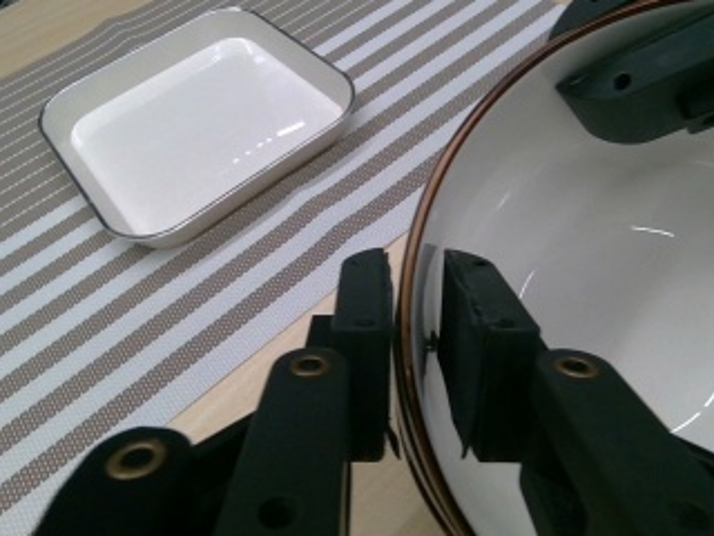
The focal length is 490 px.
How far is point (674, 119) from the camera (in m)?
0.088
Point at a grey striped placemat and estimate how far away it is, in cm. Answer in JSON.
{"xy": [74, 329], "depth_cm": 22.7}
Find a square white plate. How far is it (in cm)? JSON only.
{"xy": [193, 121], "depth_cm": 29.4}
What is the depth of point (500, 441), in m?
0.071
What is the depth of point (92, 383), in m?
0.212
